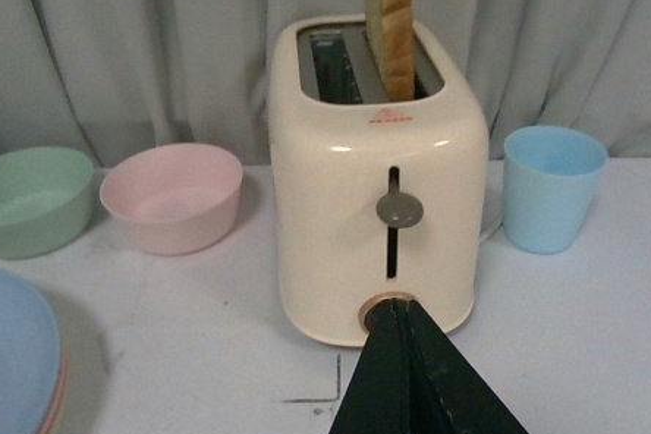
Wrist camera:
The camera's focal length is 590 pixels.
Prompt: Figure out the length of the light blue cup. Measure in millimetres. Use a full sentence.
Response: At its longest, the light blue cup measures roughly 103 mm.

Prompt: open gripper how much for the light blue cup? Measure in millimetres. Use a full sentence.
Response: Edge to edge, the light blue cup spans 67 mm.

Prompt: What's the camera depth reading for the light blue cup? Measure in millimetres. Use a full sentence.
Response: From the viewpoint of this photo, the light blue cup is 468 mm away.

